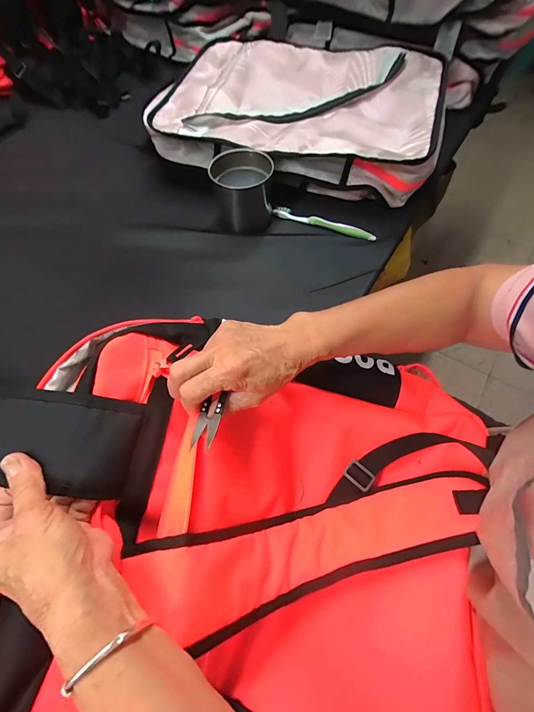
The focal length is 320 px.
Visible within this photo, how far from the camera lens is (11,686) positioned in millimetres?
227

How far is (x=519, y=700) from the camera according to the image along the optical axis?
0.665 feet

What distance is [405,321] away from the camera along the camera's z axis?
1.071ft

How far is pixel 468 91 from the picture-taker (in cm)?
76.6

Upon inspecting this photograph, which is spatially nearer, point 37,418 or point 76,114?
point 37,418

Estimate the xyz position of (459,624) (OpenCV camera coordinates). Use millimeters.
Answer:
(178, 247, 301)

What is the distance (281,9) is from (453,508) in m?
1.095

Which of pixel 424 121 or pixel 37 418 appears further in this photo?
pixel 424 121

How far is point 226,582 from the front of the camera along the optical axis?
26.8cm

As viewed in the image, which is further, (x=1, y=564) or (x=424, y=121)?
(x=424, y=121)

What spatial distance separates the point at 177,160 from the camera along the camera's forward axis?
610 mm

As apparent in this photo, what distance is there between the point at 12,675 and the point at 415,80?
1.019 metres

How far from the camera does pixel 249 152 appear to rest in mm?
534

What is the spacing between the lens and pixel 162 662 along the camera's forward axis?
0.208m

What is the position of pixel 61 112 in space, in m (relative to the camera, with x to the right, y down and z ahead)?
(-0.501, -0.596, 0.781)

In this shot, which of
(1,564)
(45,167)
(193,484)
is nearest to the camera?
(1,564)

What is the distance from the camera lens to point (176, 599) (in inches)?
9.66

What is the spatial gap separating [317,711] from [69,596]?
0.268 meters

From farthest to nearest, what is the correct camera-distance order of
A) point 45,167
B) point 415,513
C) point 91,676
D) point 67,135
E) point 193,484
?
1. point 67,135
2. point 45,167
3. point 415,513
4. point 193,484
5. point 91,676

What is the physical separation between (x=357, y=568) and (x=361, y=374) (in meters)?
0.207

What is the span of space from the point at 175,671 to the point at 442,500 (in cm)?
27.2

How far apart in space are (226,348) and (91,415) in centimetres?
12.8

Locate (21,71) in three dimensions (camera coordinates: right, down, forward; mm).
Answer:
(-574, -664, 746)
